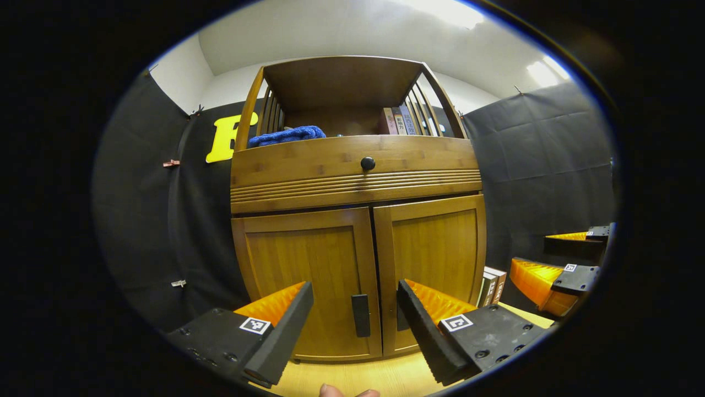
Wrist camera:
Which is closer to the camera if you compare the round black knob at (367, 163) and the blue cloth at (286, 135)?
the round black knob

Report the point-to-point distance between the blue cloth at (286, 135) and the round black knob at (367, 163).
approx. 21.6 cm

If I'm looking through this camera, how far away is the spot at (339, 293)?
approx. 31.4 cm

Compared with the spot at (377, 116), is the spot at (281, 219) closer to the camera?
yes

Along the viewing direction, how far away is the spot at (426, 278)?
approx. 32.7 cm

